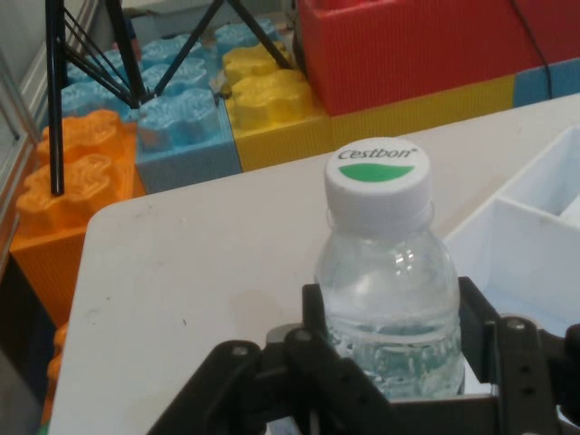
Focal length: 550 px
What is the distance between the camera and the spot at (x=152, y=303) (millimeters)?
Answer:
417 millimeters
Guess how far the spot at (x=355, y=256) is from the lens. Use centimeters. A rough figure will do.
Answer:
17 centimeters
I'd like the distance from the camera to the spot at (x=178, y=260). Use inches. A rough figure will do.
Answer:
18 inches
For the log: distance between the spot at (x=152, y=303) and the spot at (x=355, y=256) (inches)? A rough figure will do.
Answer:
11 inches
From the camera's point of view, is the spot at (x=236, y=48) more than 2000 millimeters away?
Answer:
no
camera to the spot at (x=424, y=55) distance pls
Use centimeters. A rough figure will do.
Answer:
79 centimeters
